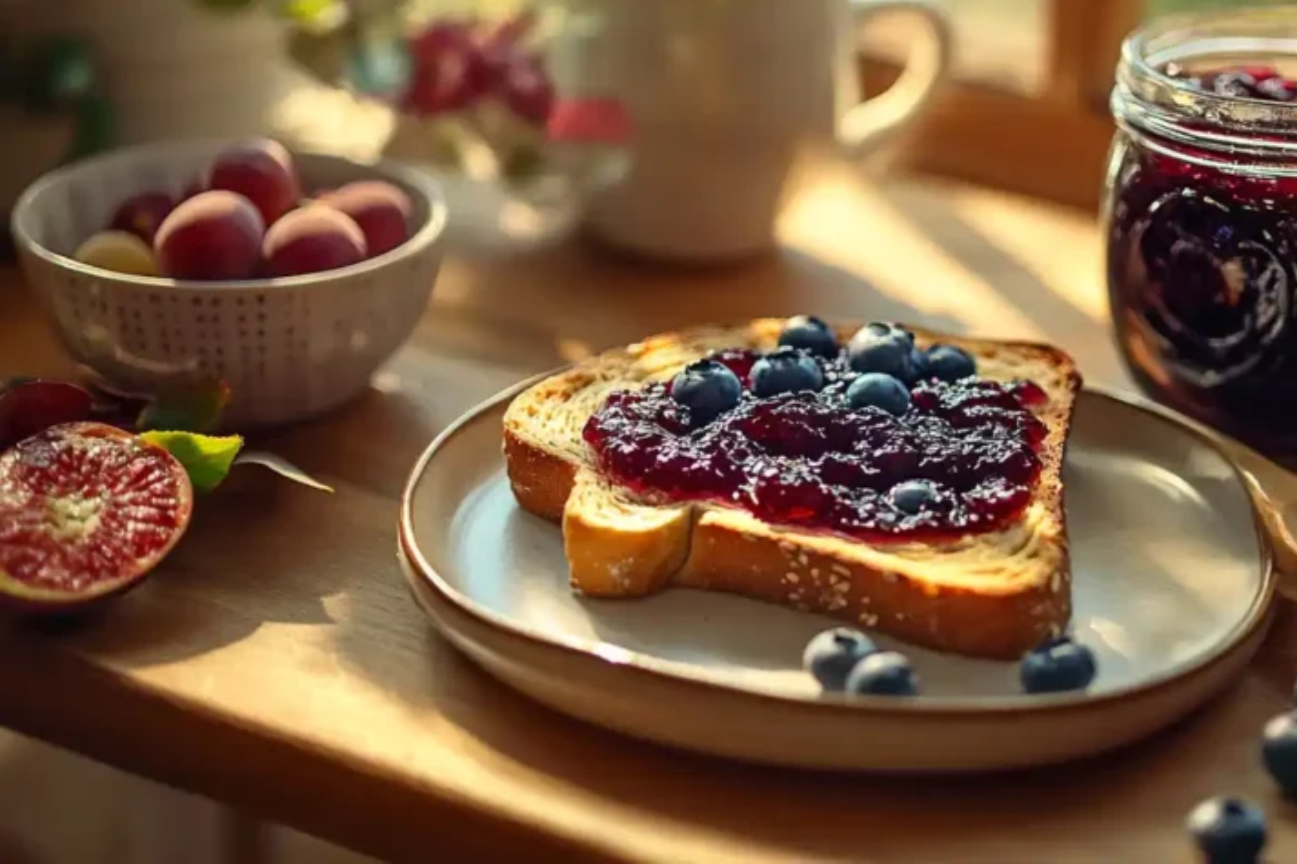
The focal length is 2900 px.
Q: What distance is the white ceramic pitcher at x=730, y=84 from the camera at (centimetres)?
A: 81 centimetres
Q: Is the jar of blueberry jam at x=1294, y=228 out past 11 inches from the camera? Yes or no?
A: yes
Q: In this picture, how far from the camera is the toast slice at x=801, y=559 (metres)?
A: 0.64 metres
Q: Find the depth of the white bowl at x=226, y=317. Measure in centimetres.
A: 71 centimetres
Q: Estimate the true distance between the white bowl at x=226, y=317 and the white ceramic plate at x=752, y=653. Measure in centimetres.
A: 17 centimetres
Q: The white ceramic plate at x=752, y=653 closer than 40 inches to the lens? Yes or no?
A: yes
